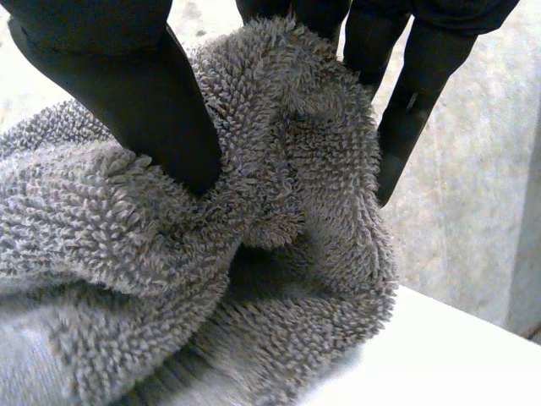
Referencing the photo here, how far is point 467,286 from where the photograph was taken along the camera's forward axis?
2.761 feet

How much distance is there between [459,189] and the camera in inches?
30.45

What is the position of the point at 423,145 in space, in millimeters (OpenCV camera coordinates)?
(334, -116, 708)

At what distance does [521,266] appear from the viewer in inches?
36.96

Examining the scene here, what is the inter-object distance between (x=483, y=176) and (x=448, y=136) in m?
0.17

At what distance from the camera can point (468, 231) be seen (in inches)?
31.84

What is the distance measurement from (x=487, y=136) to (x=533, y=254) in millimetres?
430

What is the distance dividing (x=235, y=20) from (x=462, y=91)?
1.750ft

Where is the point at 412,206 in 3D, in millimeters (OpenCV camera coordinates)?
(312, 14, 716)

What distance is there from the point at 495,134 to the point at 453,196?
0.655ft

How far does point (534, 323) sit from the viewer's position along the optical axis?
102.2cm

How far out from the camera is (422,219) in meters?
0.73

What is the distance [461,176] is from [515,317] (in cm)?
52.3

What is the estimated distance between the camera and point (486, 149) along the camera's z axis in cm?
79.5

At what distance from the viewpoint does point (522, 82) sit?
2.690ft

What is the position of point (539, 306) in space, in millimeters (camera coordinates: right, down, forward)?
(840, 329, 1019)

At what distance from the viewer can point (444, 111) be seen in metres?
0.72

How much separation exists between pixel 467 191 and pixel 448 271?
19.8 centimetres
